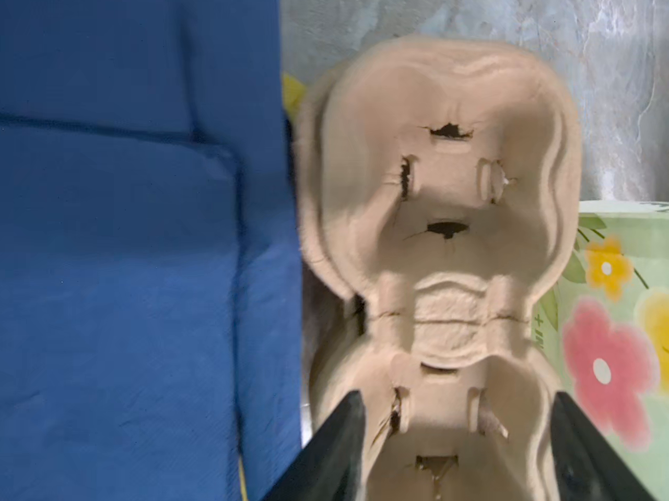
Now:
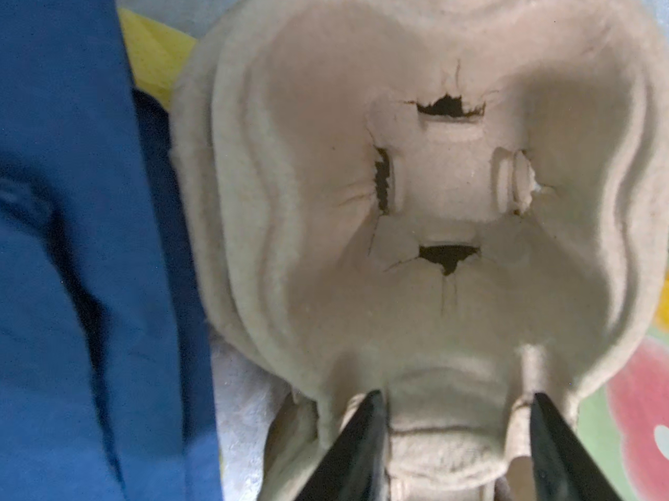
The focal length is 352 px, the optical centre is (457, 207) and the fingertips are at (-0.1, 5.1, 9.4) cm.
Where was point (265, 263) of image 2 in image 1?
[345, 210]
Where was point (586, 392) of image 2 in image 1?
[535, 297]
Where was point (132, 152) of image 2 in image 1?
[280, 139]
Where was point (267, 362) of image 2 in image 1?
[339, 277]
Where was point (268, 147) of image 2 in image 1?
[354, 141]
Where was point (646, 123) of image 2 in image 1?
[562, 135]
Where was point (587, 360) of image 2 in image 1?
[536, 276]
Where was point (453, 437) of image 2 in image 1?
[454, 326]
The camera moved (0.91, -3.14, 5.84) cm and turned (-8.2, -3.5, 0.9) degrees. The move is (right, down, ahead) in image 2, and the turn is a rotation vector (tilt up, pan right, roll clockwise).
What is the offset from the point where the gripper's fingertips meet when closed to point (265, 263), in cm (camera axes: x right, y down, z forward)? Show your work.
In image 1: (345, 210)
Lens distortion: small
Corrected for the turn = (345, 210) rotated by (8.2, 3.5, -0.9) degrees = (367, 161)
Shift in x = 367 - 265 = 102 px
Pixels from centre = 367 - 457 = -90 px
Depth = (focal length * move right - pixels from centre * move ahead) / shift = (352 * 0.91 - (-90) * 5.84) / 102 = (320.32 - (-525.6)) / 102 = 845.92 / 102 = 8.3 cm
Right of the camera = (x - centre x) * depth / focal length = (265 - 457) * 8.3 / 352 = -4.5 cm
Down from the camera = (y - centre y) * depth / focal length = (263 - 207) * 8.3 / 352 = 1.3 cm
Offset = (right, down, depth) - fingertips = (-4.5, 1.3, 8.3) - (-0.1, 5.1, 9.4) = (-4.4, -3.8, -1.1) cm
If I closed now, would that point be between the fingertips? no
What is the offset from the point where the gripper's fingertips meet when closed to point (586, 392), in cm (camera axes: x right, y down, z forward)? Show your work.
In image 1: (535, 297)
Lens distortion: small
Corrected for the turn = (535, 297) rotated by (8.2, 3.5, -0.9) degrees = (557, 244)
Shift in y = 244 - 392 = -148 px
Pixels from centre = 244 - 207 = 37 px
Depth = (focal length * move down - pixels from centre * move ahead) / shift = (352 * (-3.14) - 37 * 5.84) / (-148) = (-1105.28 - 216.08) / (-148) = -1321.36 / (-148) = 8.9 cm
Right of the camera ~ 3.3 cm
Down from the camera ~ 4.4 cm
Offset = (right, down, depth) - fingertips = (3.3, 4.4, 8.9) - (-0.1, 5.1, 9.4) = (3.4, -0.7, -0.5) cm
If I closed now, would that point be between the fingertips? maybe
